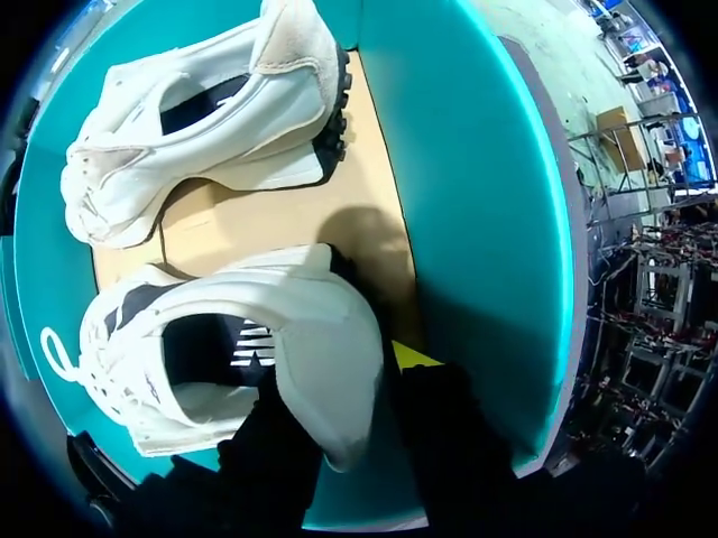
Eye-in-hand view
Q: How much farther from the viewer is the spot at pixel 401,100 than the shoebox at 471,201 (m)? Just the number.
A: 0.033
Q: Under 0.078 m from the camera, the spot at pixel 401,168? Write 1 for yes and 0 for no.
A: 0
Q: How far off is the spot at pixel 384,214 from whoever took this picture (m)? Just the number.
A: 0.176
